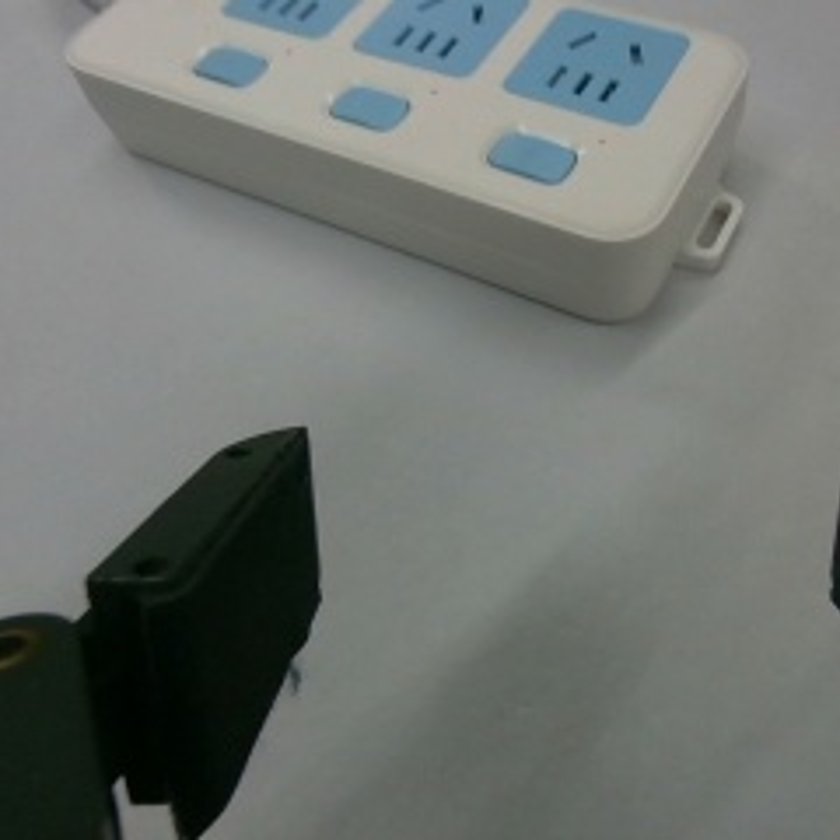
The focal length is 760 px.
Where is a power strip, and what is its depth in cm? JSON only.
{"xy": [442, 120], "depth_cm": 17.0}
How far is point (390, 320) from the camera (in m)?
0.18
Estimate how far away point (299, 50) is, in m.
0.19
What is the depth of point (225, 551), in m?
0.07
